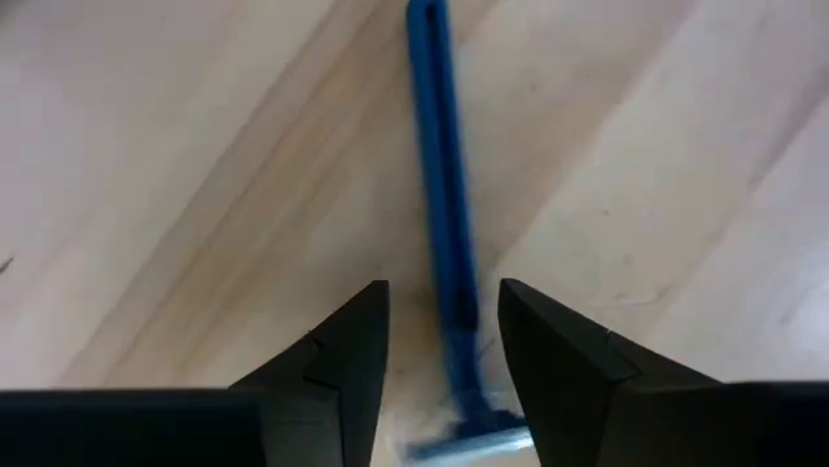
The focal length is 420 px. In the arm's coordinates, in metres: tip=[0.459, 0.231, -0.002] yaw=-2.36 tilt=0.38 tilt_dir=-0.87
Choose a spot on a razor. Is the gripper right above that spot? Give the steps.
Razor: at (439, 169)
Going straight down, the gripper lands at: (453, 305)
Error right in the image ≈ -0.004 m
Error up in the image ≈ 0.033 m
Image right, in the arm's axes = (cos(yaw), sin(yaw)) = (cos(-2.36), sin(-2.36)) = (-0.710, -0.704)
Image up, in the arm's axes = (-sin(yaw), cos(yaw)) = (0.704, -0.710)
Move = error right * image right + error up * image up = -0.004 * (-0.710, -0.704) + 0.033 * (0.704, -0.710) = (0.026, -0.021) m
Goal = tip + move = (0.459, 0.231) + (0.026, -0.021) = (0.485, 0.210) m
Length of the move = sqrt(0.026^2 + (-0.021)^2) = 0.033 m
Lined up (within 0.02 m)? 0.033 >= 0.02, so no
